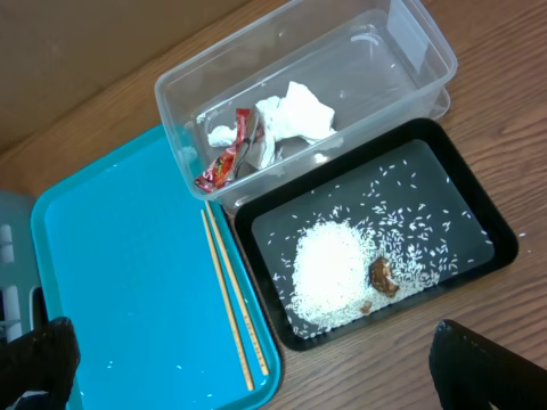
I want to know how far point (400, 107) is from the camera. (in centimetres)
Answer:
Around 39.9cm.
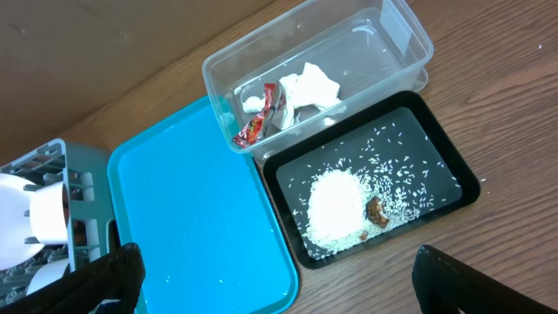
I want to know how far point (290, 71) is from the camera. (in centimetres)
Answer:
Around 53.4cm.
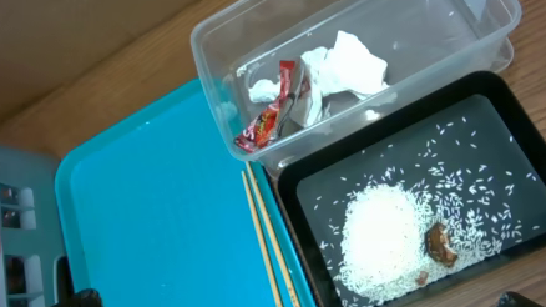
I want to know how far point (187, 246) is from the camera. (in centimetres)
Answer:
Around 52.6cm.
